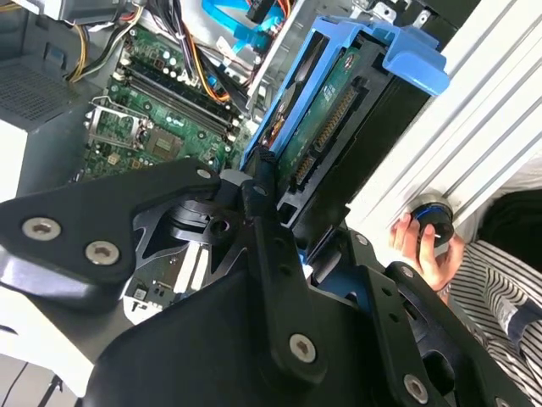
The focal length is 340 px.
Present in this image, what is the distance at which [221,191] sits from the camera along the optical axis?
4.59 inches

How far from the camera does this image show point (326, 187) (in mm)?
123

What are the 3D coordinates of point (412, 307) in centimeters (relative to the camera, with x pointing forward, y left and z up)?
(10.6, -4.5, -3.3)

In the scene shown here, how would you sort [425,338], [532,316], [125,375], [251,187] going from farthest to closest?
[532,316] > [251,187] > [425,338] > [125,375]

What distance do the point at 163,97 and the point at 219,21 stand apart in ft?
0.669

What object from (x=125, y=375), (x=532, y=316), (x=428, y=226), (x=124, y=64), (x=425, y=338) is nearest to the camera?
(x=125, y=375)

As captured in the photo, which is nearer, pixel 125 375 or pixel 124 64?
pixel 125 375

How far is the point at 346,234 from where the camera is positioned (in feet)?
0.431

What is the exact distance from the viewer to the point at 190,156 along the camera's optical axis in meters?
0.457

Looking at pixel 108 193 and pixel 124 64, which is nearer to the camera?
pixel 108 193

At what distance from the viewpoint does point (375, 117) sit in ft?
0.354

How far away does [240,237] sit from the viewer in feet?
0.330

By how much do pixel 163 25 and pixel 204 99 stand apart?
0.302 feet

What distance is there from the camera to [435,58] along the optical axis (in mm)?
99

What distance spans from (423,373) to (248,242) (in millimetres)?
51

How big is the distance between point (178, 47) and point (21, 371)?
1.445 m

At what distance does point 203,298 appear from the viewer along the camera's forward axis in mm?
72

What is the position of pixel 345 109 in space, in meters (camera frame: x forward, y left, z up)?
(0.111, -0.025, 0.030)

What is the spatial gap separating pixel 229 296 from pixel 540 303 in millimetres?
717

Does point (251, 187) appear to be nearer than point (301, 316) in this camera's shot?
No

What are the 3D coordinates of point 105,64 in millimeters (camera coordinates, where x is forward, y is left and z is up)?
(406, 200, 167)

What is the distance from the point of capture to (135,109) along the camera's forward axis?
42.4 centimetres

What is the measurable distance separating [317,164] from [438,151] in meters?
0.410
